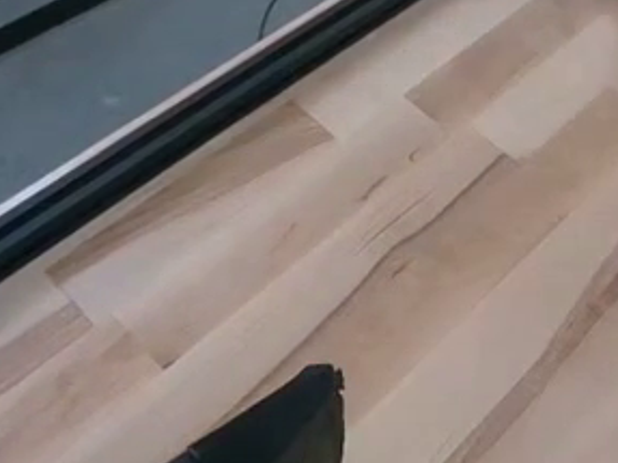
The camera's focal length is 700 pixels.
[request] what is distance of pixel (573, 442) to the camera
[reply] ~329 millimetres
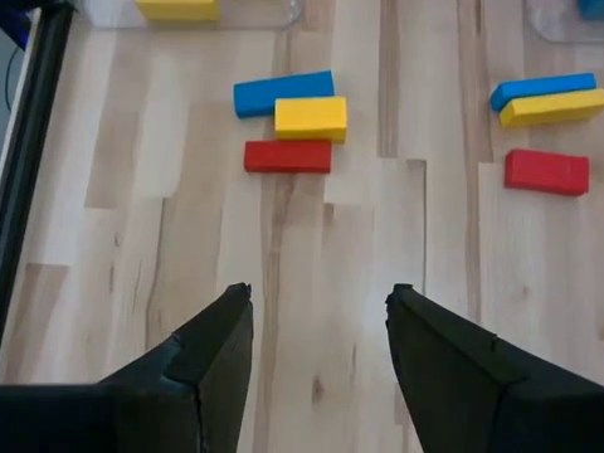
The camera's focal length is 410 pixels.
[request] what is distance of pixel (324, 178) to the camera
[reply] ~364 millimetres
